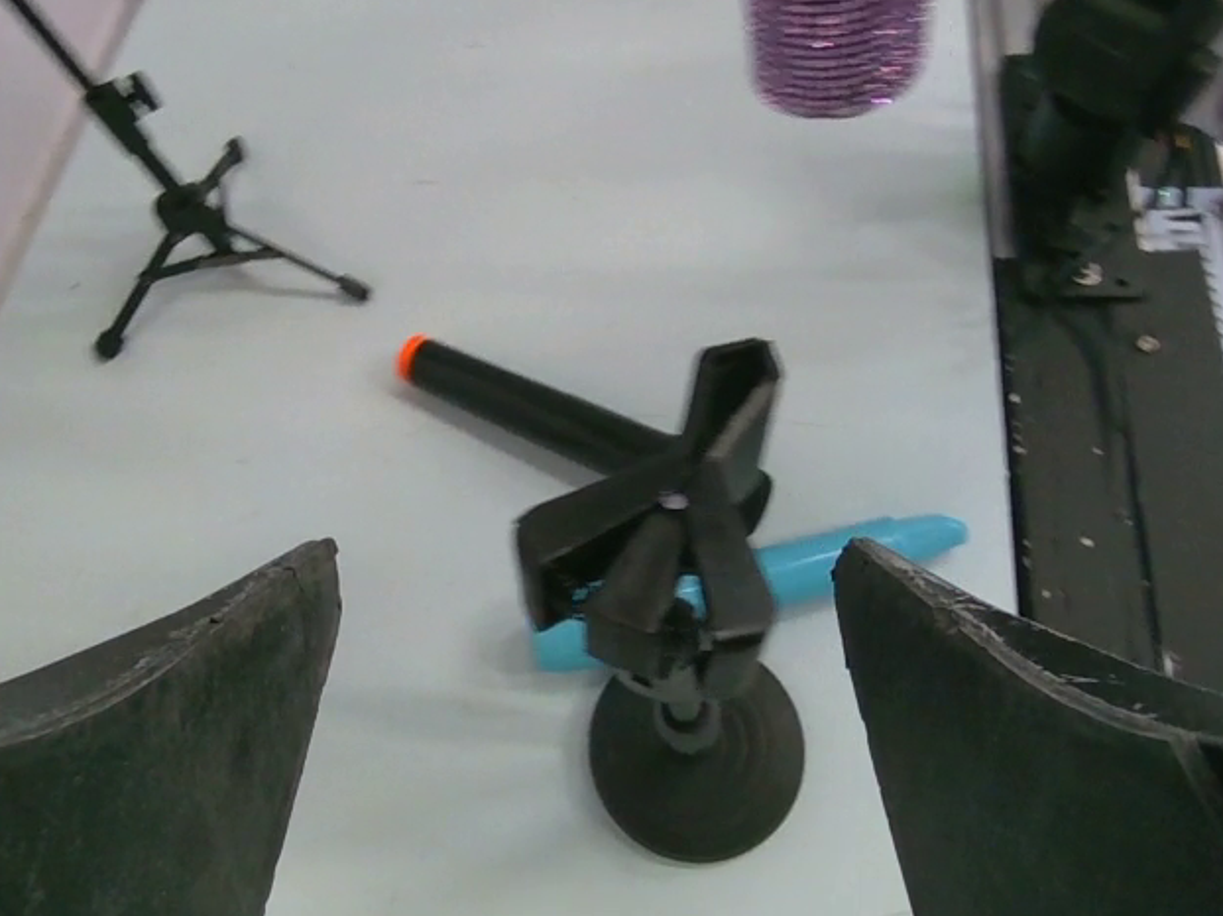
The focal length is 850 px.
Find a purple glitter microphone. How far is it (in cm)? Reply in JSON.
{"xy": [834, 30], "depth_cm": 16.5}
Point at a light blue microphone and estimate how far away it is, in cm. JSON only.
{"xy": [799, 561], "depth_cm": 44.6}
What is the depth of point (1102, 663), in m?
0.090
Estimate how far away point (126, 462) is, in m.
0.560
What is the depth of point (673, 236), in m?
0.573
